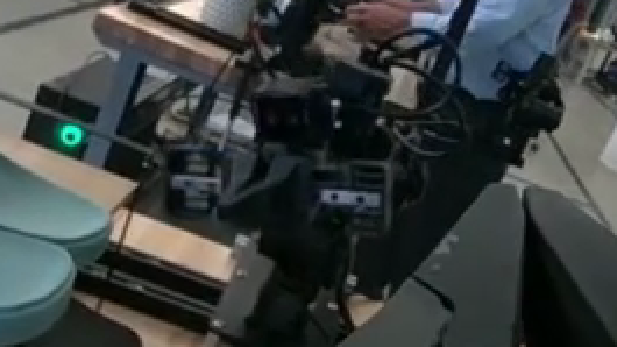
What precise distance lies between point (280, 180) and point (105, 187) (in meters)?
0.145

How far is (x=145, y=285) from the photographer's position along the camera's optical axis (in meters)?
0.811

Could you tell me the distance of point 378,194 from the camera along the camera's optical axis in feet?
2.033

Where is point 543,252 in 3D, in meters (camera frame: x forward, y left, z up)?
(0.082, -0.026, -0.009)

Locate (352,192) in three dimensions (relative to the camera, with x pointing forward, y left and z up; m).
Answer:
(0.630, -0.038, -0.015)

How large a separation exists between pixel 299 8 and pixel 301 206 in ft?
3.669

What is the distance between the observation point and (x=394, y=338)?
0.065 metres

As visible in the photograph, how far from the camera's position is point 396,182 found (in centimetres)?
63.4

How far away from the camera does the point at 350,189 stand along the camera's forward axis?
0.631 meters

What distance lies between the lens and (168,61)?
5.876 ft

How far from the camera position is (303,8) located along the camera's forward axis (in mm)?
1702

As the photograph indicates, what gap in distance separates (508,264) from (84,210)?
511 mm

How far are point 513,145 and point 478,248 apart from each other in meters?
1.745

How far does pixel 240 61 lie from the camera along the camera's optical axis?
69.59 inches

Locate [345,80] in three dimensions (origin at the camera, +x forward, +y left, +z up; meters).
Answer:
(0.647, -0.033, 0.080)

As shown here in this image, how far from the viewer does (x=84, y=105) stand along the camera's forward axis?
2.189 metres
